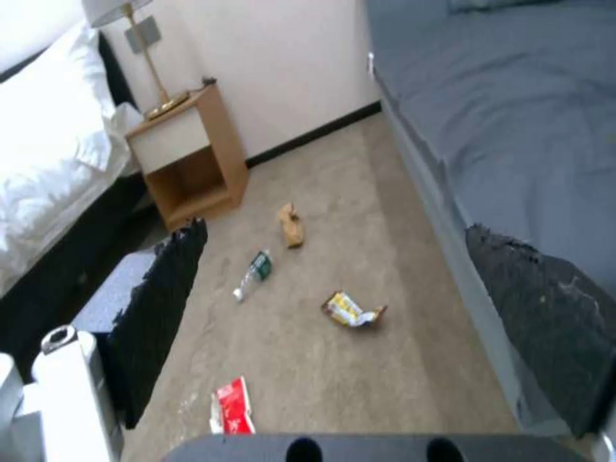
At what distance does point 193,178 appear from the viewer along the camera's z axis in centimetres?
178.7

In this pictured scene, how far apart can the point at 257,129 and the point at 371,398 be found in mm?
1426

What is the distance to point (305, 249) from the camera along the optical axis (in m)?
1.138

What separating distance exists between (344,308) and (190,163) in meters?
1.254

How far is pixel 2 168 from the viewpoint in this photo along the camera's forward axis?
3.329 ft

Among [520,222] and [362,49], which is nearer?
[520,222]

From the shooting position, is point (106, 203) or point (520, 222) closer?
point (520, 222)

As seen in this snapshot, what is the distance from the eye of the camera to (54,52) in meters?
1.559

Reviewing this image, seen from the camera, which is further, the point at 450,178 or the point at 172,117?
the point at 172,117

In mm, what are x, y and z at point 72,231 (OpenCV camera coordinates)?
(-911, -5, 1194)

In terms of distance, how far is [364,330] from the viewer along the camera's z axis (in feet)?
2.628

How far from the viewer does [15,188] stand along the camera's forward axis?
3.285 feet

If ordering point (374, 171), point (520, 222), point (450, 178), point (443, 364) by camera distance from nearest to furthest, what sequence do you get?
point (520, 222)
point (450, 178)
point (443, 364)
point (374, 171)

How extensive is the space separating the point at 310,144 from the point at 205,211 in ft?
2.151

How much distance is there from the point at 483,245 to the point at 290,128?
177.9cm

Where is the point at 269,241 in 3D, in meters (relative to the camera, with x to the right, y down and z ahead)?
(-0.159, 0.025, 1.258)

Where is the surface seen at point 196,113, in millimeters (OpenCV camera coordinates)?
(-503, -405, 1399)

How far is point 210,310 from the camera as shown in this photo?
3.576ft

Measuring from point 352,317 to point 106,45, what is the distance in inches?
68.02

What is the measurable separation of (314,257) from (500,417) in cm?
64.3

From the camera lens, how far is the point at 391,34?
55.92 inches

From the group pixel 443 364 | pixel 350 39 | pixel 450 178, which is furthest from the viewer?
pixel 350 39

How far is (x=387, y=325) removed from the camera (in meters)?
0.789
